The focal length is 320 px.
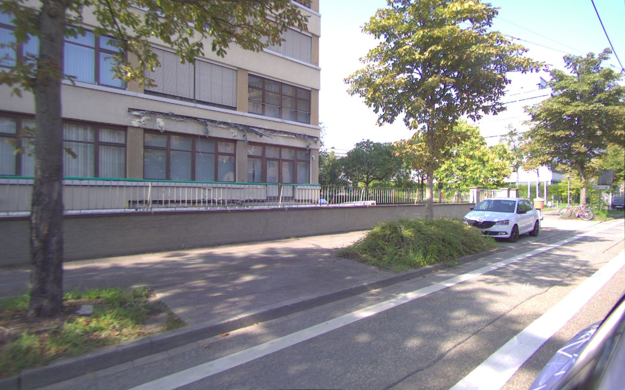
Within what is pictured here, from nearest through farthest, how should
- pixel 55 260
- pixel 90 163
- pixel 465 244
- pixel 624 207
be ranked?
pixel 55 260 → pixel 465 244 → pixel 90 163 → pixel 624 207

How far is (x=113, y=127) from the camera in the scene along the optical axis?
1540 cm

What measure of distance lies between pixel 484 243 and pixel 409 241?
9.52 ft

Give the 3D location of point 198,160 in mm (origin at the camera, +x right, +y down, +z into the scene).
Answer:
(-6248, -1701, 18324)

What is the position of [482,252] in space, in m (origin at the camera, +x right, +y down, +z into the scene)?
(4.53, 1.52, 8.43)

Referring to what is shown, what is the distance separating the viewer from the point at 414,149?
8369 mm

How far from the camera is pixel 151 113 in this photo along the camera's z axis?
639 inches

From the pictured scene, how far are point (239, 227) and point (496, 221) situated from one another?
8.37 m

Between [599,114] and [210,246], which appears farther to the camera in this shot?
[599,114]

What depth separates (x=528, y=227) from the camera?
1174 centimetres

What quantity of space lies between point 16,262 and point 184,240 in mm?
3220

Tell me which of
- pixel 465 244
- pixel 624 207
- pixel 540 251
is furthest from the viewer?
pixel 624 207

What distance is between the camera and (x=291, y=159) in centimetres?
2209

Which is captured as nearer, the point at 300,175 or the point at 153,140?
the point at 153,140

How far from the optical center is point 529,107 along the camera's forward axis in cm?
2111

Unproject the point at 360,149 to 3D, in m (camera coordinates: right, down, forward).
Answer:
(5.87, -4.53, 36.51)

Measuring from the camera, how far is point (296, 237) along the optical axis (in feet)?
33.8

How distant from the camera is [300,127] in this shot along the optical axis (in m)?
22.3

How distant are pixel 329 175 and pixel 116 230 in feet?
106

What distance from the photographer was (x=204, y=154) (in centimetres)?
1857

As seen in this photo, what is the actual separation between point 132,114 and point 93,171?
3.11 meters

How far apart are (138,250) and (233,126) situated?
41.0 ft
